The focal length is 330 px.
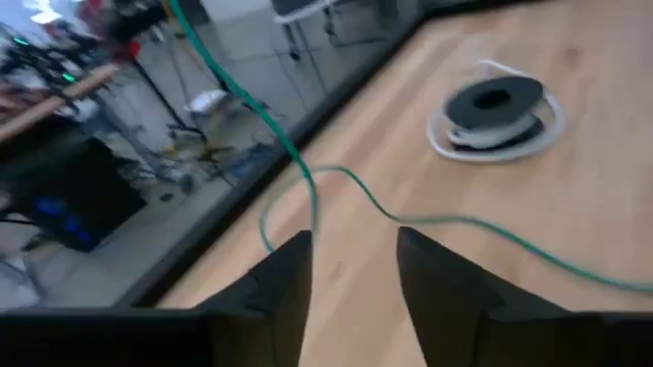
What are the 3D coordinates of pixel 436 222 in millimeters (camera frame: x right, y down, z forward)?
(72, 24, 221)

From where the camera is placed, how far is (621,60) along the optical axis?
271 millimetres

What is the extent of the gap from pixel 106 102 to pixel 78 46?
37.2 cm

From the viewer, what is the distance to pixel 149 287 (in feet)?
0.849

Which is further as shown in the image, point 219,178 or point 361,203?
point 219,178

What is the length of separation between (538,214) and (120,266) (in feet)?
6.561

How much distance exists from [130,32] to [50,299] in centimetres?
167.5

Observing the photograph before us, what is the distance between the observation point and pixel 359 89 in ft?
1.356

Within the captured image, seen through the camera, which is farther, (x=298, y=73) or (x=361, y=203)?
(x=298, y=73)

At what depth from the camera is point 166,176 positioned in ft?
7.563

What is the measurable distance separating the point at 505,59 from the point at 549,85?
0.246ft

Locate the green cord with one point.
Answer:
[307,176]

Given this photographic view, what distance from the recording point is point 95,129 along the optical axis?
7.036ft

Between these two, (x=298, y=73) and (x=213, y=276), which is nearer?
(x=213, y=276)

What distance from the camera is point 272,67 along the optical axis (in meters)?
3.296

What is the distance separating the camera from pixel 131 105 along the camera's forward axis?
10.037 ft

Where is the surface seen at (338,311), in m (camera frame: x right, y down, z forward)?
(0.005, 0.076, 0.200)

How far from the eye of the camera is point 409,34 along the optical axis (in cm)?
48.2
